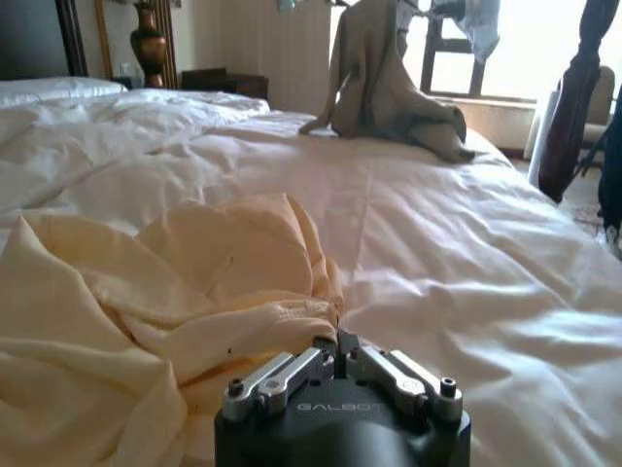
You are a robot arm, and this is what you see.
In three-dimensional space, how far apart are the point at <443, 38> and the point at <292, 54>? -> ~2.08 metres
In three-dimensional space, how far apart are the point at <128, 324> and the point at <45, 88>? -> ~1.45 metres
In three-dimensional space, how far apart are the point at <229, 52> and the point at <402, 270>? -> ~3.38 metres
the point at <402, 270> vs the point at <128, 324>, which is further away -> The point at <402, 270> lies farther out.
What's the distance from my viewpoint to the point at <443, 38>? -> 3.99 metres or so.
